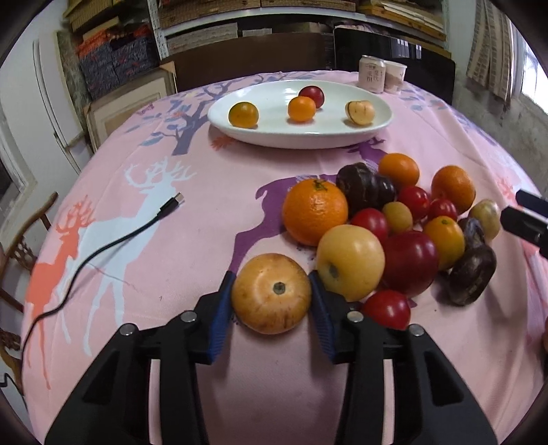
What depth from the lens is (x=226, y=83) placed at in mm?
454

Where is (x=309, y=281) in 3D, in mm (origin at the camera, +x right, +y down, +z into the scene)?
(21, 30, 110)

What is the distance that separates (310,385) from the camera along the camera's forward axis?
0.088 m

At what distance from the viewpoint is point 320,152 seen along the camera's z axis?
0.214m

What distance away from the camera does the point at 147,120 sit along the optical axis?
0.364 m

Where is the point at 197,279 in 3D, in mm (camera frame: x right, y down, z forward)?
(-50, 36, 134)

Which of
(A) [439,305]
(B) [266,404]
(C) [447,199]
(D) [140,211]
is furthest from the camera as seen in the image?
(D) [140,211]

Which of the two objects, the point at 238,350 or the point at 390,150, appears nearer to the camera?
the point at 238,350

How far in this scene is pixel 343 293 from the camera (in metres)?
0.100

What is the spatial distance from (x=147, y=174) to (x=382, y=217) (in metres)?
0.249

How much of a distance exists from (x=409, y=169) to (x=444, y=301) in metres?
0.114

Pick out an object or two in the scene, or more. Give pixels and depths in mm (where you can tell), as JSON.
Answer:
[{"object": "black USB cable", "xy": [167, 207]}, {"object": "white oval plate", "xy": [271, 135], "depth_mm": 182}, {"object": "tan round fruit", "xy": [271, 293], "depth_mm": 97}, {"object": "wooden chair", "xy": [21, 253]}, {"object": "yellow apple-like fruit", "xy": [349, 262], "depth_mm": 97}]

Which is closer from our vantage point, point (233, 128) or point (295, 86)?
point (233, 128)

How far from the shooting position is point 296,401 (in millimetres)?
82

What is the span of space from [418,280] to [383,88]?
1.620 feet

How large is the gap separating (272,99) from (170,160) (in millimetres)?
206

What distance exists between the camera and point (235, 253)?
0.146 meters

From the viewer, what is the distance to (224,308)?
3.66 inches
